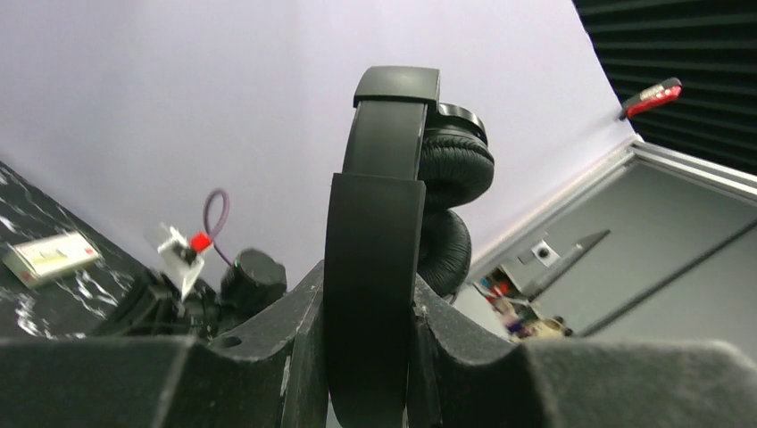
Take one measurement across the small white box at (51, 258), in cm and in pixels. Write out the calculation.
True span: about 6.8 cm
Edges: (43, 239), (60, 276)
Apparent span = sqrt((60 - 43)^2 + (276 - 239)^2) = 41 px
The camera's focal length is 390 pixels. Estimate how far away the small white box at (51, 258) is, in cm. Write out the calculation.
Distance = focal length * true span / apparent span = 390 * 6.8 / 41 = 64.7 cm
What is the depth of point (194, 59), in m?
0.680
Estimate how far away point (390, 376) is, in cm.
11.6
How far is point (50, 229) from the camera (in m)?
0.677
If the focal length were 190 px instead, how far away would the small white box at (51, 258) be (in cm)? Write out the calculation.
Distance = focal length * true span / apparent span = 190 * 6.8 / 41 = 31.5 cm
